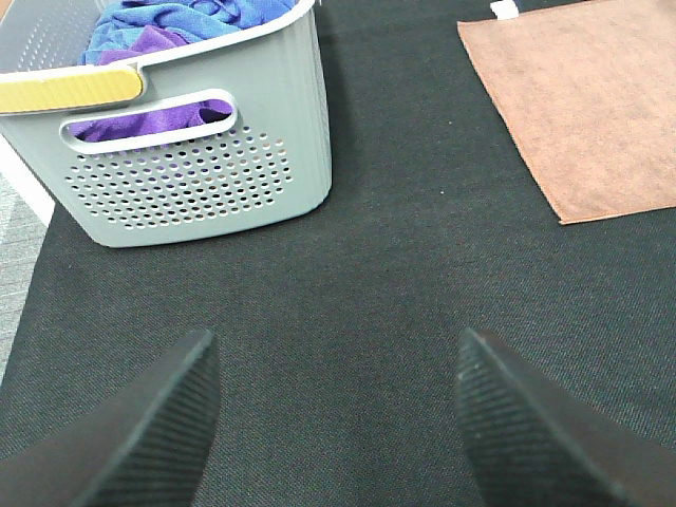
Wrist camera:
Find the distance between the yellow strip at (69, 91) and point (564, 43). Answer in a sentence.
Between the yellow strip at (69, 91) and point (564, 43), the distance is 51.9 cm.

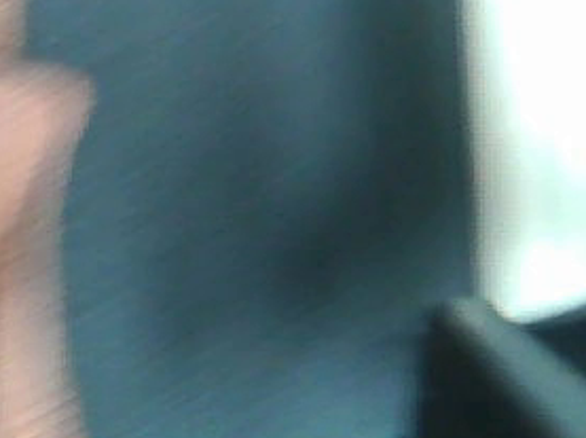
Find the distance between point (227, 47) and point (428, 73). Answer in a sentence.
Between point (227, 47) and point (428, 73), the distance is 11.4 cm.

